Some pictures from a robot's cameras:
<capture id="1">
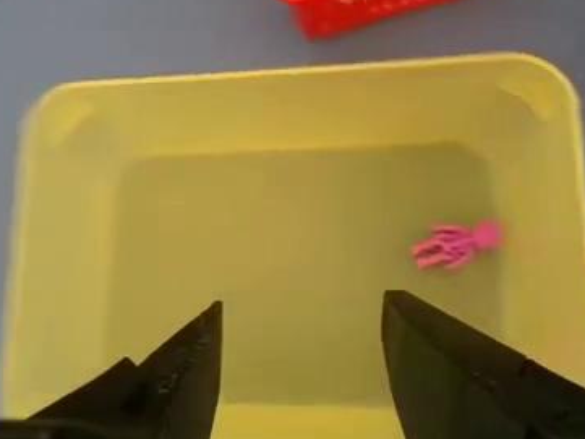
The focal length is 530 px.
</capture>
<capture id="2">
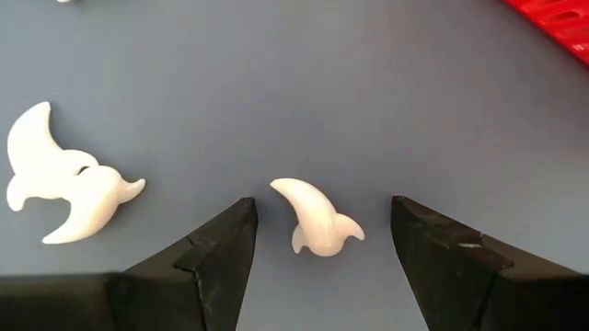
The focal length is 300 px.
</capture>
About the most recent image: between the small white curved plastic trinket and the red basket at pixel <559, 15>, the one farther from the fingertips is the red basket.
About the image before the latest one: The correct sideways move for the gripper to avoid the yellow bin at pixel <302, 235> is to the left.
